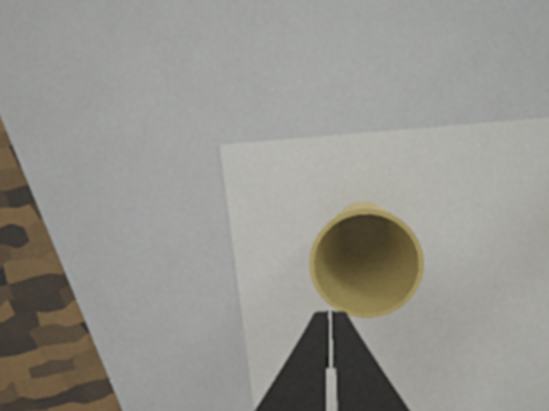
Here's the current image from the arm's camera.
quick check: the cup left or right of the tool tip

right

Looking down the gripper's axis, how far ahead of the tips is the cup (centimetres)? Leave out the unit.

17.3

